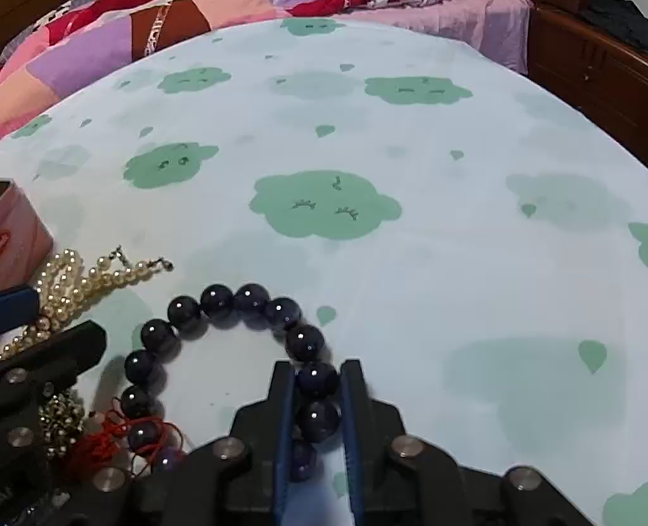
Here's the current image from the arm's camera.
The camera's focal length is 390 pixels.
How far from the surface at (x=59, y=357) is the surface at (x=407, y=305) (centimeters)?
Around 12.7 cm.
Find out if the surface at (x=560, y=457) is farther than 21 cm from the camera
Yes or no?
No.
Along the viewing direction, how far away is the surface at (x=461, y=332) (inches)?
Around 5.1 in.
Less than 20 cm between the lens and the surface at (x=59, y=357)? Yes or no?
Yes.
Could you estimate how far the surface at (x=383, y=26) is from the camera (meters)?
Around 0.320 m.
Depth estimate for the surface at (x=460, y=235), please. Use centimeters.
Around 15.8 cm.
